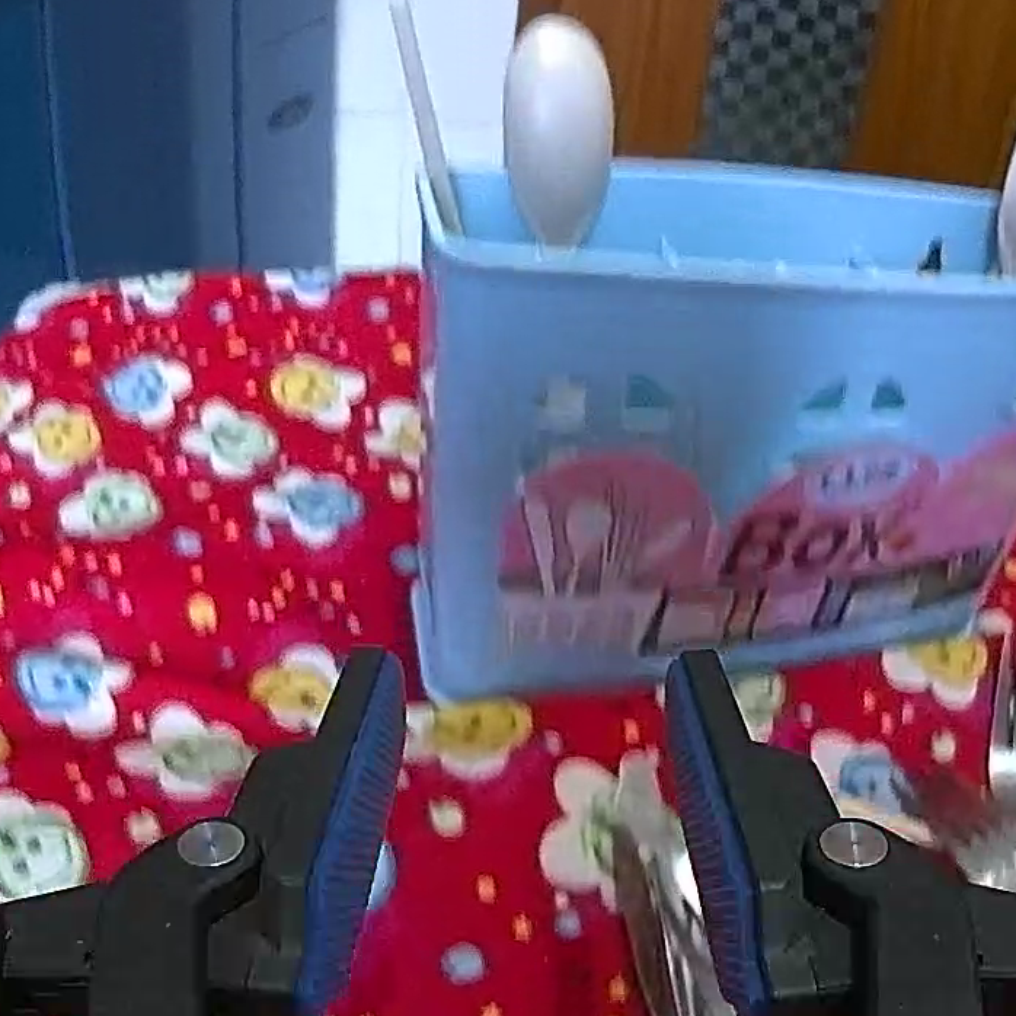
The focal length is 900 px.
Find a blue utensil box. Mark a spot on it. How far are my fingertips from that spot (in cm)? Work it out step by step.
Where the fingertips would meet: pixel (541, 674), depth: about 13.1 cm
Blue utensil box: pixel (725, 424), depth: about 19.7 cm
Ahead = object depth - fingertip depth = 19.7 - 13.1 = 6.6 cm
Right of the fingertips: about 4.1 cm
Down from the fingertips: about -3.8 cm
Distance = sqrt(ahead^2 + right^2 + down^2) = sqrt(6.6^2 + 4.1^2 + (-3.8)^2) = 8.6 cm
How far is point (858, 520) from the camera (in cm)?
22.4
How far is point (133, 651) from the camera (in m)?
0.251
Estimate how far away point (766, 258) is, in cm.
24.7
